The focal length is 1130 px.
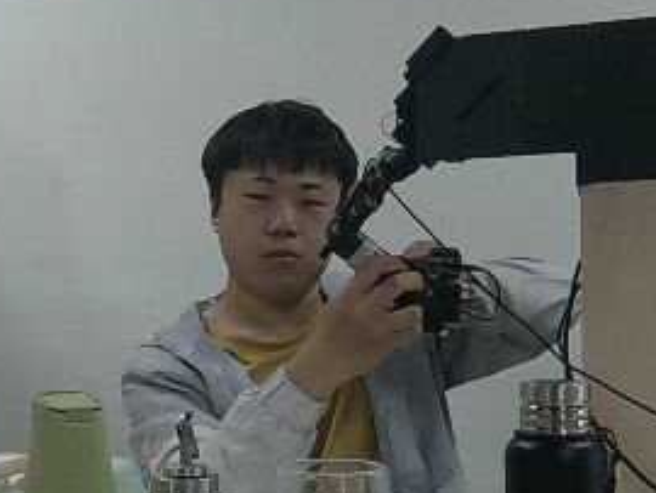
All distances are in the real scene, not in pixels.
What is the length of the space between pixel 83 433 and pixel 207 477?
182 mm

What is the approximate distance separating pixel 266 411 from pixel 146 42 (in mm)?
1508

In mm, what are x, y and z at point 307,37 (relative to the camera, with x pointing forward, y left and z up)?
(2554, 50, 455)

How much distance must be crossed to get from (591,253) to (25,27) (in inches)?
74.27

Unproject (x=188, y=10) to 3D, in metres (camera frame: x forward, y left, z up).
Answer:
(2.598, 0.318, 0.531)

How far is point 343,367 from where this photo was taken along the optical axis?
1.28 m

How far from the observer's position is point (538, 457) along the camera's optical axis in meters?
0.84

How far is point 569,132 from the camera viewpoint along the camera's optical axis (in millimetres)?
1134

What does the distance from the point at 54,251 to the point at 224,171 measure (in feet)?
3.70

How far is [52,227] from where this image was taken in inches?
103.28

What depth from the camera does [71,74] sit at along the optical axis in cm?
263.5

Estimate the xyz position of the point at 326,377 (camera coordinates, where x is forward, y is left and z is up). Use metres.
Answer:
(1.282, 0.001, -0.148)

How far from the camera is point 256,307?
1.61m

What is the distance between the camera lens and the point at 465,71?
1.16 m

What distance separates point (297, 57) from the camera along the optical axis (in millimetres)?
2556

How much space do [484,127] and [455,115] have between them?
3.1 centimetres

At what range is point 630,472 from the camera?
109.9cm
